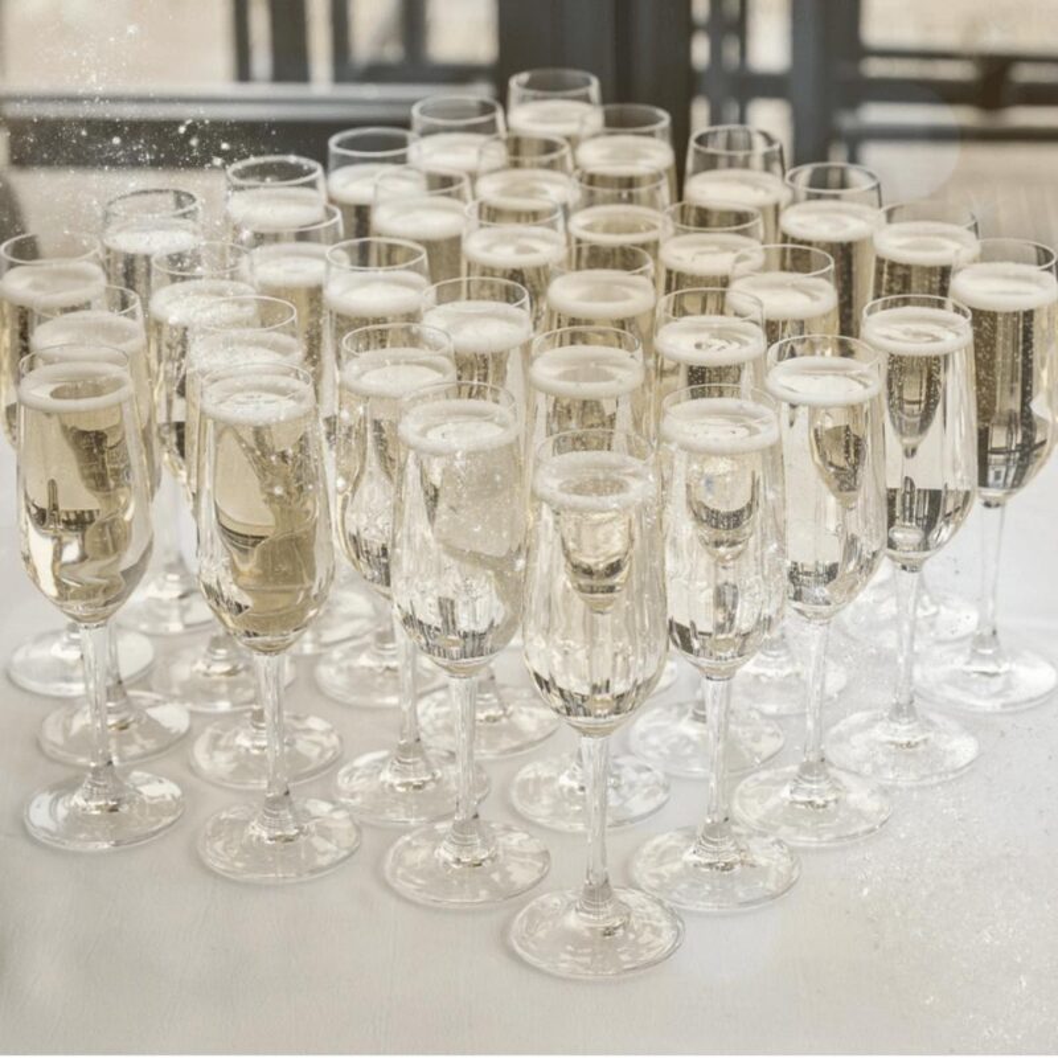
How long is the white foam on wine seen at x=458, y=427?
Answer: ~0.05 meters
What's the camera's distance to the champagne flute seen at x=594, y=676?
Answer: ~1.27 meters
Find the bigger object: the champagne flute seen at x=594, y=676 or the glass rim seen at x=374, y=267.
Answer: the champagne flute
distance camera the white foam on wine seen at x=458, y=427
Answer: ~1.31 meters
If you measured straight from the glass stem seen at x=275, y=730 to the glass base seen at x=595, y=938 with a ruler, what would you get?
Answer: ~0.17 meters
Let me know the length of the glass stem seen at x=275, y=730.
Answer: ~0.08 meters
